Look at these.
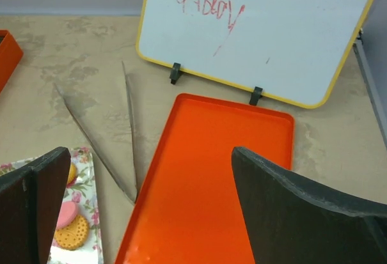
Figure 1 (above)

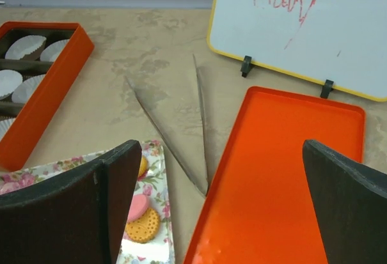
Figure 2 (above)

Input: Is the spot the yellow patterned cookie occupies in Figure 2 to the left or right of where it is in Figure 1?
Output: right
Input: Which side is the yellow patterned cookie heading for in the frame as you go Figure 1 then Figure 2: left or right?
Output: right
